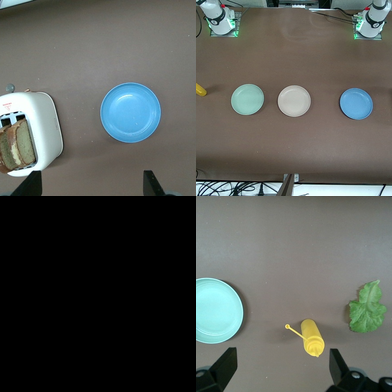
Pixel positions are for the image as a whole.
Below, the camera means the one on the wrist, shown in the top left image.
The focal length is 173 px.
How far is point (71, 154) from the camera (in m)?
0.61
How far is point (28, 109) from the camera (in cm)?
44.4
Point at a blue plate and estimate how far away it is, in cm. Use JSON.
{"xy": [130, 112], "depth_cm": 58.7}
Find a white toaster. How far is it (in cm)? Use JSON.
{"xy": [46, 125], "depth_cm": 48.9}
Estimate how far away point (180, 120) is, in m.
0.59
